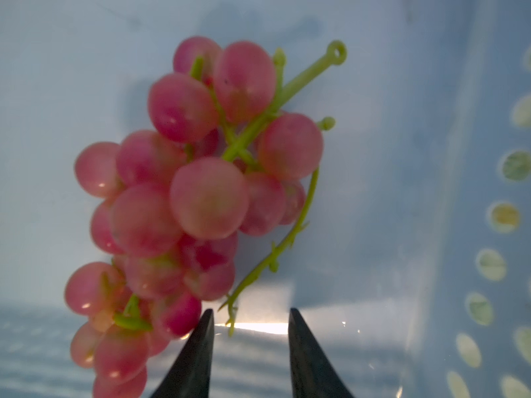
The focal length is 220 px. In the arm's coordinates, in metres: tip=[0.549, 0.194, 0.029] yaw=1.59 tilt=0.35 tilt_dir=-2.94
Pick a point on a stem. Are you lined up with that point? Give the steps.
Stem: at (286, 242)
Where the gripper would land: (247, 308)
Error right in the image ~ 0.017 m
Error up in the image ~ 0.032 m
Image right, in the arm's axes = (cos(yaw), sin(yaw)) = (cos(1.59), sin(1.59)) = (-0.019, 1.000)
Image up, in the arm's axes = (-sin(yaw), cos(yaw)) = (-1.000, -0.019)
Move = error right * image right + error up * image up = 0.017 * (-0.019, 1.000) + 0.032 * (-1.000, -0.019) = (-0.032, 0.016) m
New position = tip + move = (0.549, 0.194) + (-0.032, 0.016) = (0.517, 0.210) m
Distance to move = sqrt((-0.032)**2 + 0.016**2) = 0.036 m
Lined up (within 0.02 m)? 0.036 >= 0.02, so no
